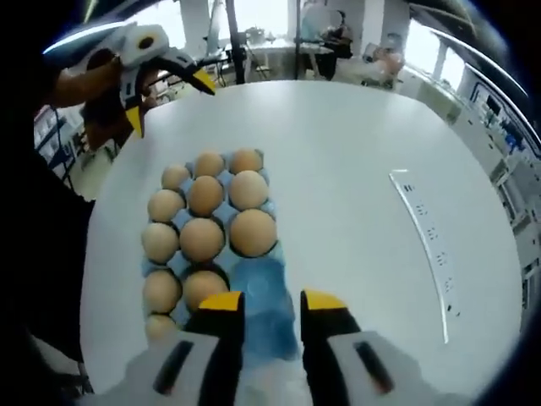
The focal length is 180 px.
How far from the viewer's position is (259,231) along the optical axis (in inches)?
5.42

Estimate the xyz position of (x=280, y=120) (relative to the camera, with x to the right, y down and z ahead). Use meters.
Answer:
(0.014, -0.171, 0.316)

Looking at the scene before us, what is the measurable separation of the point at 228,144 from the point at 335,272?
24.7cm

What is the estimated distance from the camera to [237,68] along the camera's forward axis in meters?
0.56

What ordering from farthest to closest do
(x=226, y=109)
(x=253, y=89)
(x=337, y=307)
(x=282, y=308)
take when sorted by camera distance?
(x=253, y=89)
(x=226, y=109)
(x=282, y=308)
(x=337, y=307)

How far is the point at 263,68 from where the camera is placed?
8.367 feet

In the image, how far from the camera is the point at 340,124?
0.31 m

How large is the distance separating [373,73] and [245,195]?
2341 mm

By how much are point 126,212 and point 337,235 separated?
0.986 feet

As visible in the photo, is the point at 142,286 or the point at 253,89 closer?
the point at 142,286

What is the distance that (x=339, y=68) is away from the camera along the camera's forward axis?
1.59 meters

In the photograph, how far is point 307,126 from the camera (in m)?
0.30

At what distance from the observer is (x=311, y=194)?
0.711 feet

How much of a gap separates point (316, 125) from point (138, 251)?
1.175ft

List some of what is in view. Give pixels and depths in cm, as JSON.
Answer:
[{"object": "thin printed strip", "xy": [423, 233], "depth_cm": 18.1}, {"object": "blue egg tray", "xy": [258, 283], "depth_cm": 14.1}]

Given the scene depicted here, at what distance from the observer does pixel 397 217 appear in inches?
7.72

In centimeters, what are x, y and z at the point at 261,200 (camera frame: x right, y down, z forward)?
(-1.1, -0.7, 16.8)

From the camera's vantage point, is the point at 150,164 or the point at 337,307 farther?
the point at 150,164
